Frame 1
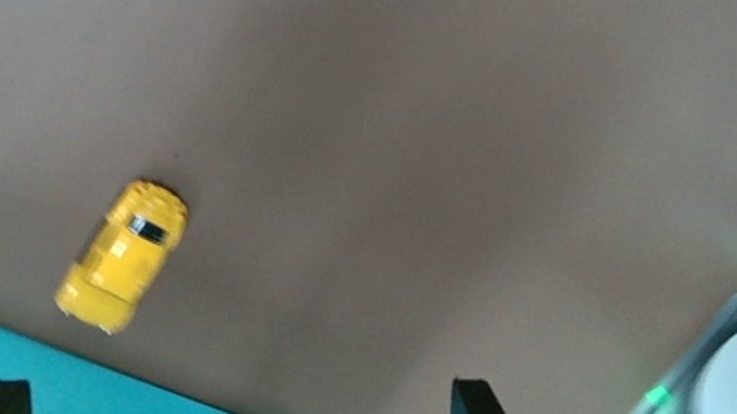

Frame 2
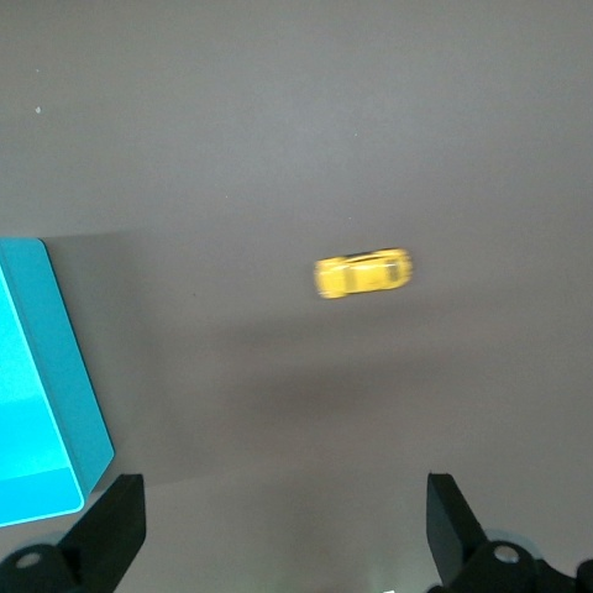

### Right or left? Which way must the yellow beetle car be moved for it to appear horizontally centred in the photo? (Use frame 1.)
right

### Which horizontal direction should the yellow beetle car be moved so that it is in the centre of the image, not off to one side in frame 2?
left

